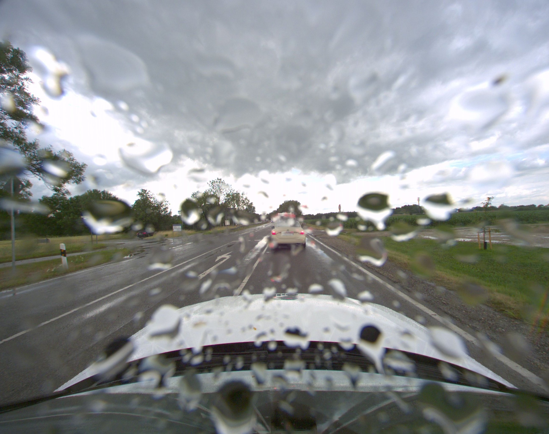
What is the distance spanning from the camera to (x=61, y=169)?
38.4 ft

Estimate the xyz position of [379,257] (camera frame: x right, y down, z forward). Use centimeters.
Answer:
(392, 161, 798)

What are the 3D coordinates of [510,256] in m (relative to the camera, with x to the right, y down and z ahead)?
(9.73, 1.70, 8.61)

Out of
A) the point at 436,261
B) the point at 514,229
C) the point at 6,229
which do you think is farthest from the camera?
the point at 6,229

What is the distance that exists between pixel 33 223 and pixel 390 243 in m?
70.9

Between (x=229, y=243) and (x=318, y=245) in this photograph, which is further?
(x=229, y=243)

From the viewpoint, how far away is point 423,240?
14692mm

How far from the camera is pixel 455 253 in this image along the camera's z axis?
32.7 ft

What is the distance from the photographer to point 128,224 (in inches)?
1810

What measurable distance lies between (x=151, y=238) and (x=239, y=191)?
78.1ft

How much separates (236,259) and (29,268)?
8.48m

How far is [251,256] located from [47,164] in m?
14.7

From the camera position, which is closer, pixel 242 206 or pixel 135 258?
pixel 135 258

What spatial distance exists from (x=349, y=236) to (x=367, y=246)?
6496mm

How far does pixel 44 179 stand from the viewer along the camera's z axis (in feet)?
41.6

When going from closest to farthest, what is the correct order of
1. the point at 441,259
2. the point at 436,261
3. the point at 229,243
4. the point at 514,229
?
1. the point at 436,261
2. the point at 441,259
3. the point at 229,243
4. the point at 514,229

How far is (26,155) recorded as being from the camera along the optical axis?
1104cm

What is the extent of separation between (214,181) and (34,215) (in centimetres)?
4703

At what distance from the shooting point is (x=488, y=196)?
10.2m

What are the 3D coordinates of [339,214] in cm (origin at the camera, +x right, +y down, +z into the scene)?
(607, -12, 2031)

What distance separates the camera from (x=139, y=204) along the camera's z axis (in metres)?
53.9

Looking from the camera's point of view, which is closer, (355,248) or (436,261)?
(436,261)

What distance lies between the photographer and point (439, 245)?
12736 millimetres
